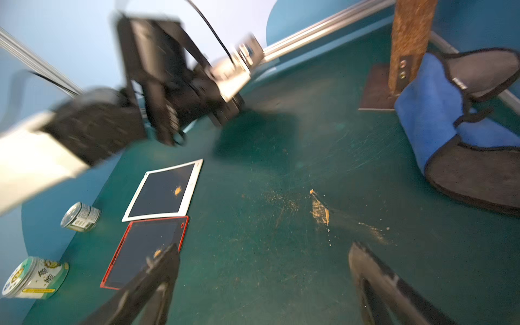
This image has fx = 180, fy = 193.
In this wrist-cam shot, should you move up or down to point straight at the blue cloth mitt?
Up
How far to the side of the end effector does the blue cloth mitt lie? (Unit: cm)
Right: 23.8 cm
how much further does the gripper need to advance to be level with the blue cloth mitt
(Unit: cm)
About 19.2 cm
